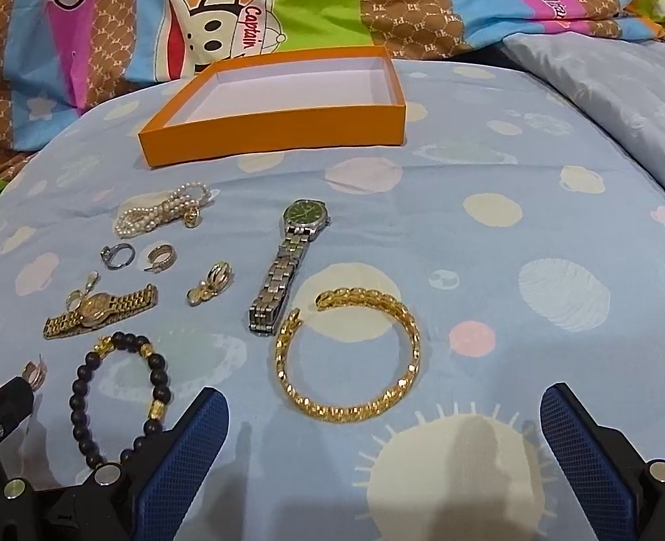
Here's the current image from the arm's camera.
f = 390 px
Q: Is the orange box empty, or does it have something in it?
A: The orange box is empty.
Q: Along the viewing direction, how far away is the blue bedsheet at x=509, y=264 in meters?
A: 0.178
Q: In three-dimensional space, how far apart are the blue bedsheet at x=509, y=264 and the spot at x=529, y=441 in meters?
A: 0.091
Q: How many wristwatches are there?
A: There are two wristwatches.
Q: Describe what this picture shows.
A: Watches, bracelets and other small pieces of jewelry are laid out on a light blue patterned bedsheet in front of an orange box, with a gripper's fingers at the lower edges.
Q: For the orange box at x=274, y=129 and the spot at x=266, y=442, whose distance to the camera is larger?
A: orange box at x=274, y=129
